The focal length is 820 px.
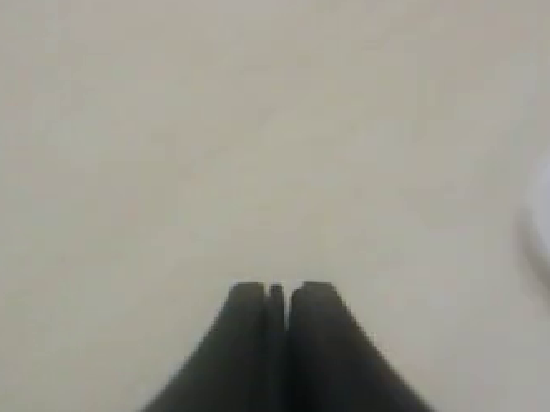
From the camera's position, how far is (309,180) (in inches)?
10.56

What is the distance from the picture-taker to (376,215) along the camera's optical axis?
0.847 ft

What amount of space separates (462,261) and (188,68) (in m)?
0.122

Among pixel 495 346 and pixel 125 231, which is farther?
pixel 125 231

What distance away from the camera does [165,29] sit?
1.012 feet

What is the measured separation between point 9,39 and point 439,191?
17.9 cm

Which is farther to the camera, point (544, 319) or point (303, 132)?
point (303, 132)

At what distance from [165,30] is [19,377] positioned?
0.441ft

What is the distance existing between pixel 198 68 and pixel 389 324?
11.9cm

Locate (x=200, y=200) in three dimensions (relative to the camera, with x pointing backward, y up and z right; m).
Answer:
(-0.273, 0.002, -0.025)

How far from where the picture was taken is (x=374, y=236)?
10.05 inches

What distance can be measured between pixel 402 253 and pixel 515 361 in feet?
0.148

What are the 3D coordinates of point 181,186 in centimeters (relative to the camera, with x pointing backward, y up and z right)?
(-27.7, 0.7, -3.1)

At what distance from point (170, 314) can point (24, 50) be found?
12.8 centimetres

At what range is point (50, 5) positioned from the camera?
0.324 m

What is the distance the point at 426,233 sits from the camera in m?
0.252

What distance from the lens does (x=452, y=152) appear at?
0.262m

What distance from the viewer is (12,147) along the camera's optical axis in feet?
0.973

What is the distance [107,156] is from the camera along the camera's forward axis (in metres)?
0.288

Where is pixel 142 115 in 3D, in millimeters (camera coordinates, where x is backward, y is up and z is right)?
(-293, 33, -48)
